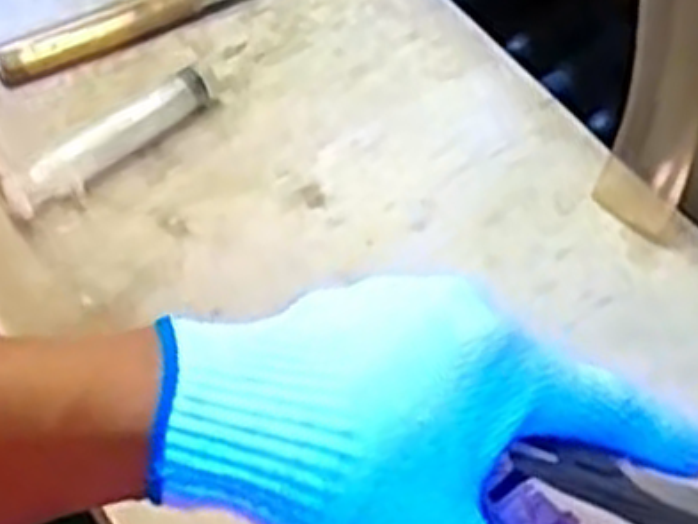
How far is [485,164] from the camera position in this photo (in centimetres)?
66.7

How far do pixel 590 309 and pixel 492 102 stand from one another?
141 millimetres

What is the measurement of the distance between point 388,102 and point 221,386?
32.9 centimetres

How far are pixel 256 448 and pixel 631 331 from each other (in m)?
0.26

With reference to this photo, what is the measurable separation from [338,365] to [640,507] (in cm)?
10.5

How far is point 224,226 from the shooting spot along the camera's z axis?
64.8 centimetres

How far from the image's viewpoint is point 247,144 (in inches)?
26.86

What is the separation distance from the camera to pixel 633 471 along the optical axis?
43.2 cm

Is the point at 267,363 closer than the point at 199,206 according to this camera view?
Yes

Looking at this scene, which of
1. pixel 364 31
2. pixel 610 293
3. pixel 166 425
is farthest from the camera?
pixel 364 31

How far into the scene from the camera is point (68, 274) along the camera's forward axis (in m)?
0.65

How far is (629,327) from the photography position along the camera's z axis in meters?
0.60

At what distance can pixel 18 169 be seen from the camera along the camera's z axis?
0.68 m

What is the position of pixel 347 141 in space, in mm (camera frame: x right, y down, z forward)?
(-1, -62, 687)

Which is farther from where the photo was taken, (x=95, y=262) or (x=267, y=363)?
(x=95, y=262)

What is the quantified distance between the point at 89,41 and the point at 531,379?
403 mm

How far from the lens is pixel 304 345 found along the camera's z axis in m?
0.42

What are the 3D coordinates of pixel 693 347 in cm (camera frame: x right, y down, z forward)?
(15.4, 3.8, 58.9)

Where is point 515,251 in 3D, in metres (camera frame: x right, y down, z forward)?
(0.079, -0.005, 0.631)

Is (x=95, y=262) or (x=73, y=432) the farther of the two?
(x=95, y=262)

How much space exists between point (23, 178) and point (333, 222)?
0.15 meters

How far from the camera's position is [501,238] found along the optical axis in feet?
2.09

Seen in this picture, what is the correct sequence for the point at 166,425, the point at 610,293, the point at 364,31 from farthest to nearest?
the point at 364,31 → the point at 610,293 → the point at 166,425
